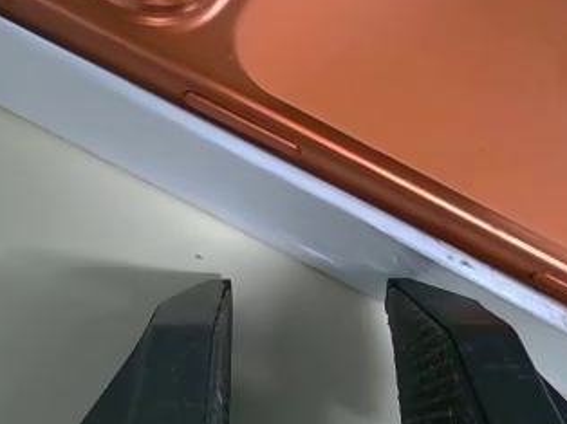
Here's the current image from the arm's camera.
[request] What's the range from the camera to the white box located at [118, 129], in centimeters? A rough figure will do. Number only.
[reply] 10
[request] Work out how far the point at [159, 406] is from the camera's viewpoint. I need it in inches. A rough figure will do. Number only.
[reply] 3
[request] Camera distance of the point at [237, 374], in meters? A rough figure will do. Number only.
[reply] 0.10
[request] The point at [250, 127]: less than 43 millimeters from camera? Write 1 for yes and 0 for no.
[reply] 0
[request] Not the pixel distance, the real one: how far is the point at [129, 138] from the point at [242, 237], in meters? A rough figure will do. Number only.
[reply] 0.02
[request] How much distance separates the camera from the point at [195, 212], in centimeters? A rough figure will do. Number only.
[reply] 11
